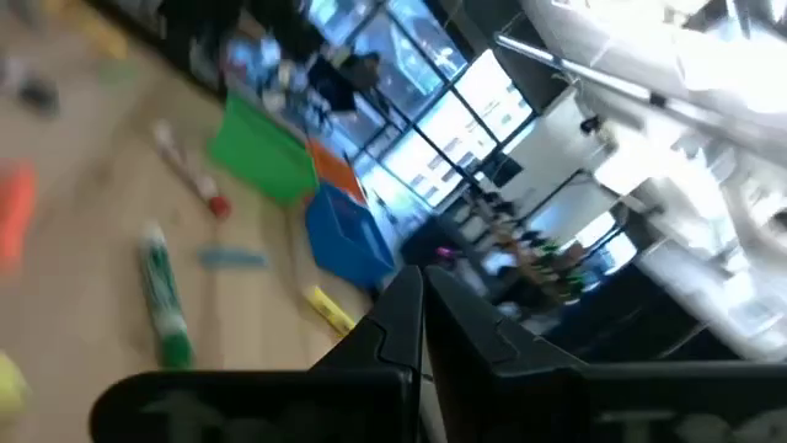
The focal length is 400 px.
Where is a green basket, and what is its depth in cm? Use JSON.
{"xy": [255, 148], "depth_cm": 50.5}
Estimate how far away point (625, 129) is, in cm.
399.4
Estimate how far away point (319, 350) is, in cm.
38.8
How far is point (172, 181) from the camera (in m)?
0.408
